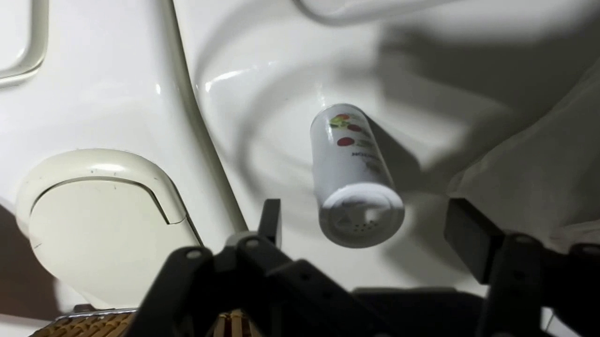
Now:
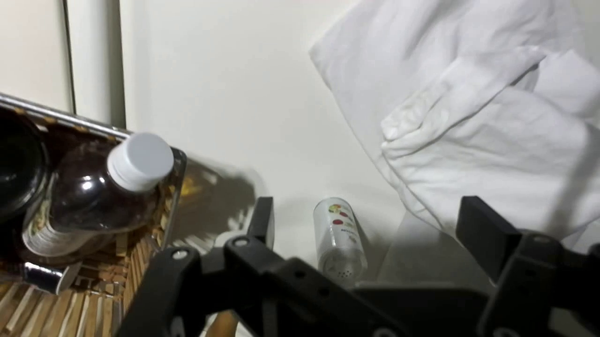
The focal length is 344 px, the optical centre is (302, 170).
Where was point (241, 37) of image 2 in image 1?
hidden
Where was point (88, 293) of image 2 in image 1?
out of view
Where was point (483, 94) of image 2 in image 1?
out of view
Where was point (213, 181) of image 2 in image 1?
hidden
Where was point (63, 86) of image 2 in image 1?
hidden
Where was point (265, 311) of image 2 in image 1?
on the gripper
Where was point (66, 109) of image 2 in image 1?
hidden
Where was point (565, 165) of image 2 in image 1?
out of view
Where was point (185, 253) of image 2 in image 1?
on the gripper
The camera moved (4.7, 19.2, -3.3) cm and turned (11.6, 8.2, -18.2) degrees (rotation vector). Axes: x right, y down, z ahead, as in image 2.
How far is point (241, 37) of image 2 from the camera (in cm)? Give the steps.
Same point in image 1: hidden, so can't triangulate
Depth ≈ 28.9 cm
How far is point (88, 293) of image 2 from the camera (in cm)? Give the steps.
Same point in image 1: out of view, so can't triangulate
Depth ≈ 36.3 cm
